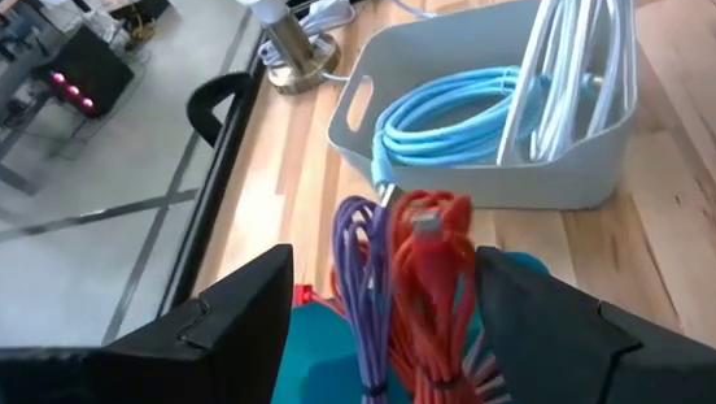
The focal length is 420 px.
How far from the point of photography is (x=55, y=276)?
2.17 m

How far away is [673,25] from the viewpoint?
1.114 feet

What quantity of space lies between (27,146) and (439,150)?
153.68 inches

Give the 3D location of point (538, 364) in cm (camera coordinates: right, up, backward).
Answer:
(3.4, -3.0, -7.8)

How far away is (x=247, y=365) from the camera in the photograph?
0.219ft

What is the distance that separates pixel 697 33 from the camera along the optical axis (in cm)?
32.5

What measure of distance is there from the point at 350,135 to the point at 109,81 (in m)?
3.54

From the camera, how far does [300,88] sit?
0.52 meters

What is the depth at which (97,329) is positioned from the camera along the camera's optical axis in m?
1.78

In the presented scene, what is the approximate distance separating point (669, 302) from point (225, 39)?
3.28 meters

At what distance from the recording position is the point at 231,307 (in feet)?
0.24

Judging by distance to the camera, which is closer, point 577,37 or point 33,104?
point 577,37

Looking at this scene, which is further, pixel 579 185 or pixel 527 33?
pixel 527 33

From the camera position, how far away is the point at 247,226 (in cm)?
41.7

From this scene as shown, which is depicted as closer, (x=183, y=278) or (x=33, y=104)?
(x=183, y=278)

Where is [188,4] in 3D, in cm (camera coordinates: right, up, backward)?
(-157.6, 183.4, -385.2)

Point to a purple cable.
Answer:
[359,286]

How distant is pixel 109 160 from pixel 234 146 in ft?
8.72
